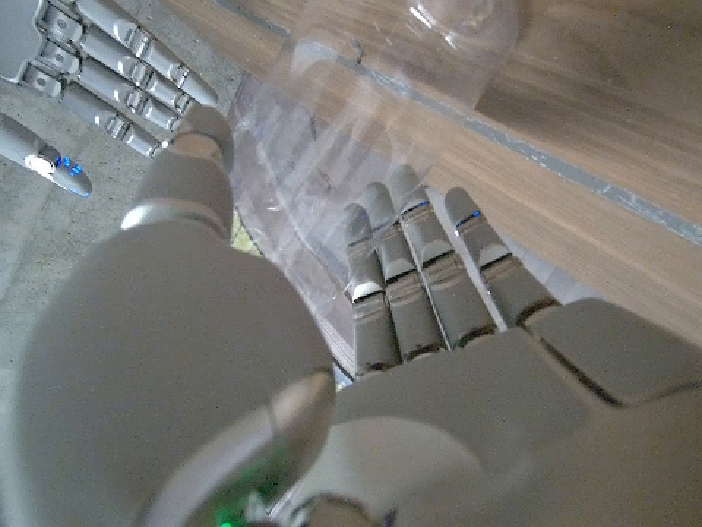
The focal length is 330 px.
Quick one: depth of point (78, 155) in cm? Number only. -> 73.0
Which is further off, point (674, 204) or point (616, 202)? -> point (616, 202)
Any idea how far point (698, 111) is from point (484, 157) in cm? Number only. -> 15.7
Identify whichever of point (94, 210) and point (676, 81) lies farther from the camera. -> point (94, 210)
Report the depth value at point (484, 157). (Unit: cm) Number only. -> 25.3
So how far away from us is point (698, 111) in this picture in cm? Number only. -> 10.0
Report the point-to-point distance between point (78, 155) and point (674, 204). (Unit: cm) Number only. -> 94.0
